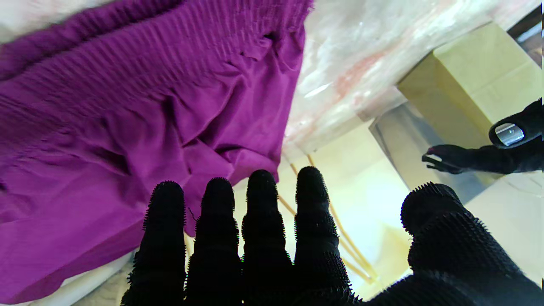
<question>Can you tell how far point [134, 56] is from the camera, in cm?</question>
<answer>11.0 cm.</answer>
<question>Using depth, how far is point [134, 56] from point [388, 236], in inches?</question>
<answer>31.0 in.</answer>
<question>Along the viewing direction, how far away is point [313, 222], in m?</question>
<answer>0.100 m.</answer>
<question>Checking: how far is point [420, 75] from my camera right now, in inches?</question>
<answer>18.3 in.</answer>
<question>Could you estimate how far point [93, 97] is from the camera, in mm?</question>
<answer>117 mm.</answer>
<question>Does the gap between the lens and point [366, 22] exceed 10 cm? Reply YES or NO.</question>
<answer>YES.</answer>
